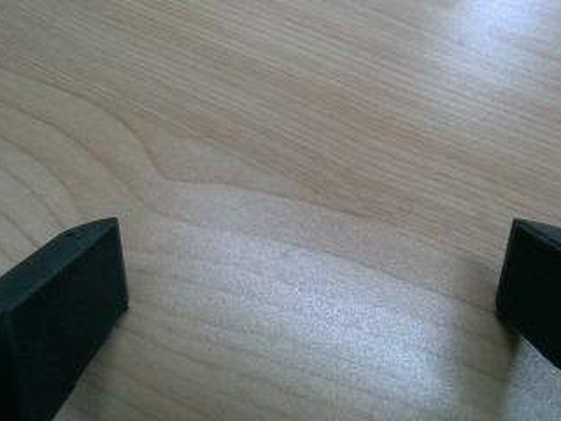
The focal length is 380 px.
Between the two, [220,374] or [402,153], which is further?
[402,153]

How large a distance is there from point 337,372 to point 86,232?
2.60 inches

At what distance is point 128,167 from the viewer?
0.383 ft

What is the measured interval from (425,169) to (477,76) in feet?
0.150

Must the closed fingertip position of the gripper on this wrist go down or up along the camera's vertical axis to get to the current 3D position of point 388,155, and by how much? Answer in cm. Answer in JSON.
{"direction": "up", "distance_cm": 2.6}

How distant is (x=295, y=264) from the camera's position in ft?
0.343

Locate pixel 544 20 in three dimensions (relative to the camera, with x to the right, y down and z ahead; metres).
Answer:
(0.102, -0.073, 0.147)

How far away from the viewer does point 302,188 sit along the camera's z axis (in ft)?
0.376

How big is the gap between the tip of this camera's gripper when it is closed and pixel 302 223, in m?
0.006

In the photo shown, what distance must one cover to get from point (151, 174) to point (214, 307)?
0.046m

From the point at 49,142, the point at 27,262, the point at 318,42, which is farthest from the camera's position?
the point at 318,42

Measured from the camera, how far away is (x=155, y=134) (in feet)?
0.401

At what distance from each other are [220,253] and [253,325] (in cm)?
2.2

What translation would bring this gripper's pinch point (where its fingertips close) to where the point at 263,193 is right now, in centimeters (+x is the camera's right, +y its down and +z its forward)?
(-1.2, -1.3, 0.1)

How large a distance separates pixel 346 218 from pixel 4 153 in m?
0.109

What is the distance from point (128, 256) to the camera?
0.105m

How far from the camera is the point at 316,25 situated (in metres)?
0.144

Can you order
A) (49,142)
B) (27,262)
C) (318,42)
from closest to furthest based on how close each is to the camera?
(27,262)
(49,142)
(318,42)

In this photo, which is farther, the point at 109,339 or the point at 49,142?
the point at 49,142

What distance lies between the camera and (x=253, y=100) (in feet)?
0.422

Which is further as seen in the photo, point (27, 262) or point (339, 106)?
point (339, 106)

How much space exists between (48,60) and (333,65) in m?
0.103

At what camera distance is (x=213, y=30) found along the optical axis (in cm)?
14.3

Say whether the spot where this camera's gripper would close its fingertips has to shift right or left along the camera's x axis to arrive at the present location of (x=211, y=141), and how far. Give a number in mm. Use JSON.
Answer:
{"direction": "left", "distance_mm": 30}

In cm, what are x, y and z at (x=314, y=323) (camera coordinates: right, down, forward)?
(0.9, 2.9, 9.8)

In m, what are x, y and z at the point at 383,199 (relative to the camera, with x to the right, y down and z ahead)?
(0.030, -0.003, 0.114)

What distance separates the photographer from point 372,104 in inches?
5.07
